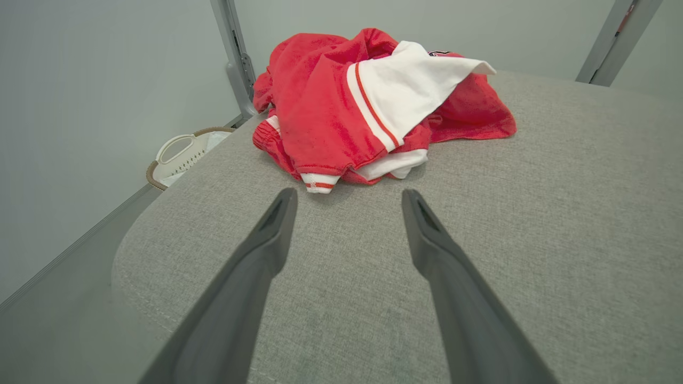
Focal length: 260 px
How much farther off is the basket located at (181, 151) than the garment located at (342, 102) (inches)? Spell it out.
Seventeen inches.
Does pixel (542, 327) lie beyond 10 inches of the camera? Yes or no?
No.
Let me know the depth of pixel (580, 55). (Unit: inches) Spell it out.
Twenty-two inches.
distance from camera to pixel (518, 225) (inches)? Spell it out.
Seven inches.
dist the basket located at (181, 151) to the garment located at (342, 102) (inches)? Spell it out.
Twenty-four inches.
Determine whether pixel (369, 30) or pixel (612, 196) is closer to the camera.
Pixel (612, 196).
